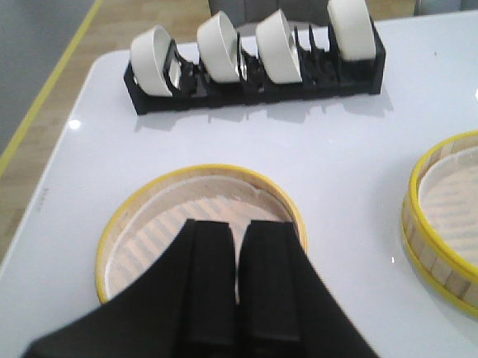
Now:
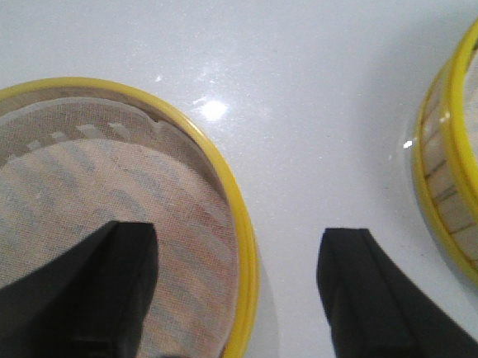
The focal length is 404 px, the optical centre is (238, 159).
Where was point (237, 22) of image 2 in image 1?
[300, 152]
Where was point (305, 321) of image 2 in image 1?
hidden
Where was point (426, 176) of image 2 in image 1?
[405, 230]
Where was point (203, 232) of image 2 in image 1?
hidden
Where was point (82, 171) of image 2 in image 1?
[214, 214]
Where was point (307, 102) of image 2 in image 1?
[338, 193]
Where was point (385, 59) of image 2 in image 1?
[384, 175]
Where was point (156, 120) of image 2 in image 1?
[257, 189]
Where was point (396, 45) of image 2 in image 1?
[390, 168]
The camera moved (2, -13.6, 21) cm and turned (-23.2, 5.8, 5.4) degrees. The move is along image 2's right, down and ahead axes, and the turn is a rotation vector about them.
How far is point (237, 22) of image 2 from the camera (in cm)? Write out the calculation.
Match in image 1: (300, 152)
Lens distortion: small
Corrected for the turn = (300, 152) rotated by (23.2, -5.8, -5.4) degrees = (253, -26)
Disparity in y = -26 - 22 = -48 px
Pixels from centre = -26 - 159 = -185 px
Depth = (focal length * move down - pixels from centre * move ahead) / disparity = (404 * (-13.6) - (-185) * 21) / (-48) = (-5494.4 - (-3885)) / (-48) = -1609.4 / (-48) = 33.5 cm
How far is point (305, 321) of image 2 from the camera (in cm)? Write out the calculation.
Match in image 1: hidden, so can't triangulate
Estimated depth ~ 24.7 cm
